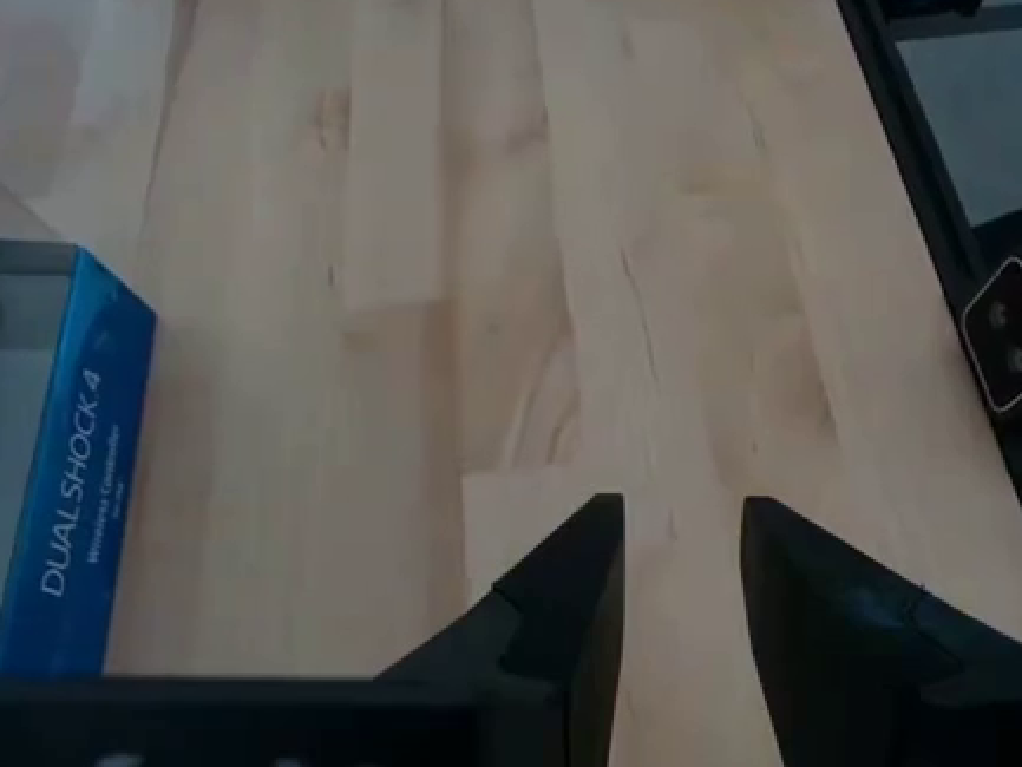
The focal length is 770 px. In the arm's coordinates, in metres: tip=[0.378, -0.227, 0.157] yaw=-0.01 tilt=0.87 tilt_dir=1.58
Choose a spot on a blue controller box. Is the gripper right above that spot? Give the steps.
Blue controller box: at (17, 430)
Spot straight below the gripper: (667, 711)
Error right in the picture ≈ -0.207 m
Error up in the picture ≈ 0.076 m
Picture right, in the arm's axes = (cos(yaw), sin(yaw)) = (cos(-0.01), sin(-0.01)) = (1.000, -0.010)
Picture up, in the arm's axes = (-sin(yaw), cos(yaw)) = (0.010, 1.000)
Move = error right × picture right + error up × picture up = -0.207 × (1.000, -0.010) + 0.076 × (0.010, 1.000) = (-0.206, 0.078) m
Goal = tip + move = (0.378, -0.227) + (-0.206, 0.078) = (0.172, -0.149) m
Distance to move = √((-0.206)² + 0.078²) = 0.220 m
Lined up (within 0.02 m)? 0.220 ≥ 0.02, so no
